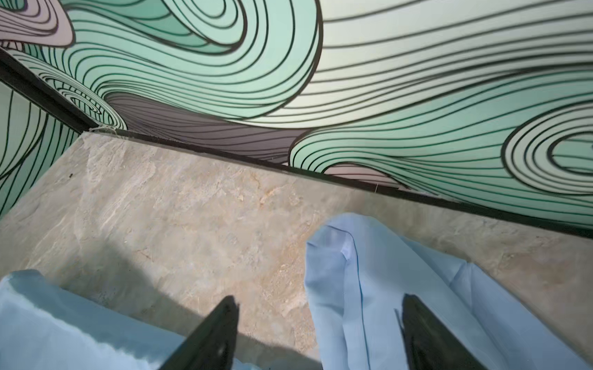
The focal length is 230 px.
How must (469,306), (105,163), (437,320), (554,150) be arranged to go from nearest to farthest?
(437,320)
(554,150)
(469,306)
(105,163)

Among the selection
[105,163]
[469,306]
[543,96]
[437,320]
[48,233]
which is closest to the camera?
[437,320]

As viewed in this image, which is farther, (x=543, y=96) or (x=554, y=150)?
(x=554, y=150)

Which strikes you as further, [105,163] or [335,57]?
[105,163]

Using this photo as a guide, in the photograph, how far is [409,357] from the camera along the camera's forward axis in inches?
3.29

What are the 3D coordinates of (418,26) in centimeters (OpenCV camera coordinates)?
(7.8, -9.5, 13.9)

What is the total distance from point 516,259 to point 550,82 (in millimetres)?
146

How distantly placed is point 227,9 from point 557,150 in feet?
0.908

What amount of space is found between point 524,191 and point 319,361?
239mm

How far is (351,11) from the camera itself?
5.83 inches

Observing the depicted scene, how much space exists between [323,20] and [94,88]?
39.4cm

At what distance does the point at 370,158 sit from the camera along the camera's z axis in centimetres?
25.6

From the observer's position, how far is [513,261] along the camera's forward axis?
0.197 m

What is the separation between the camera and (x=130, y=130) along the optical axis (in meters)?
0.462

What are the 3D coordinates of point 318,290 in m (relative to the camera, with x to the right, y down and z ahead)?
(0.021, 0.090, 0.218)

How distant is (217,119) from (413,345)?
0.307 meters

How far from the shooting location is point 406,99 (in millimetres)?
183

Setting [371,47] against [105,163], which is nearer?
[371,47]

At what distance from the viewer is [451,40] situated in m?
0.137

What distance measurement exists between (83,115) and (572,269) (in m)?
0.749

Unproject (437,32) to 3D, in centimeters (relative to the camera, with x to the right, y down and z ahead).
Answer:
(9.0, -9.1, 13.6)

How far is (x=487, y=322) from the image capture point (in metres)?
0.183

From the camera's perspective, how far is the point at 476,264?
0.203 metres
